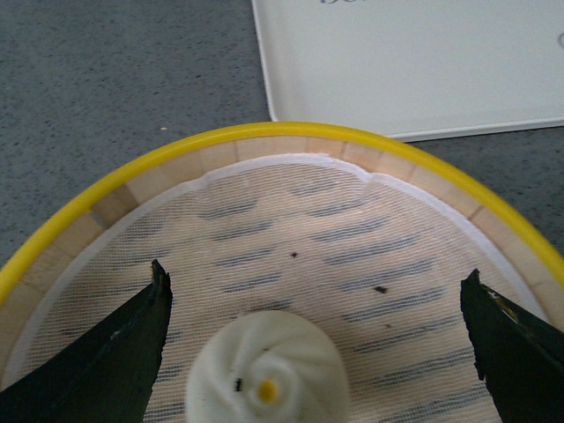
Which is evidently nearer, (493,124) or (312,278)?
(312,278)

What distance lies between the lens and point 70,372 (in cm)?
6.4

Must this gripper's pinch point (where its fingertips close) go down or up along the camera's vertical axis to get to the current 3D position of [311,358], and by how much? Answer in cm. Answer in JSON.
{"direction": "down", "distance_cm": 2.6}

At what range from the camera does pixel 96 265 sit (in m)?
0.15

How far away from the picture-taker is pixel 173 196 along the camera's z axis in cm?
17.0

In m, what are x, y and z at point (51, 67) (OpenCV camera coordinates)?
(-0.190, -0.124, 0.288)

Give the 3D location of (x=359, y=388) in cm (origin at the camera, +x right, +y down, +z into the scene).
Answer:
(3.1, 6.8, 13.9)

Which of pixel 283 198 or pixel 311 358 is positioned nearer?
pixel 311 358

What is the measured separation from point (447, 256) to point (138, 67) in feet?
0.88

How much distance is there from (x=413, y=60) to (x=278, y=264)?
0.22 m

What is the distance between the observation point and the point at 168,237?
0.556 feet

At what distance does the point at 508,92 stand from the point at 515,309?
248 mm

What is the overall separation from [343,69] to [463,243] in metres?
0.18

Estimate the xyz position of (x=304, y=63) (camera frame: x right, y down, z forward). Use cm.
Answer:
(1.8, -12.2, 27.9)

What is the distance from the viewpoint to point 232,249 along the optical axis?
0.17m

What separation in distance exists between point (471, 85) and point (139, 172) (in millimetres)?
255

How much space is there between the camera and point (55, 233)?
0.14 meters

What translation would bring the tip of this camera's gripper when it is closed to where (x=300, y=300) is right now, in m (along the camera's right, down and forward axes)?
(0.000, 0.016, 0.056)

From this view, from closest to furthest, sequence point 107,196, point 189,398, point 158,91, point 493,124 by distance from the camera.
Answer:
point 189,398
point 107,196
point 493,124
point 158,91

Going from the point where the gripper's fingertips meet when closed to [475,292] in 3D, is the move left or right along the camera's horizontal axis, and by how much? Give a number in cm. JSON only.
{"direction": "right", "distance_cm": 4.3}

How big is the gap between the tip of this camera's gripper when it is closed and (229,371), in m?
0.04

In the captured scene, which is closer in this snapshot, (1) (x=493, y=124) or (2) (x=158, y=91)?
(1) (x=493, y=124)

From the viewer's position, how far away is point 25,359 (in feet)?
0.43

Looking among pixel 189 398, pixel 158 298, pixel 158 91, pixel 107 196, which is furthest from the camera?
pixel 158 91

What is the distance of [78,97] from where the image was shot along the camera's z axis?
0.27 metres

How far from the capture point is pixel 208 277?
163mm

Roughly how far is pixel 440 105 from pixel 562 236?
119 mm
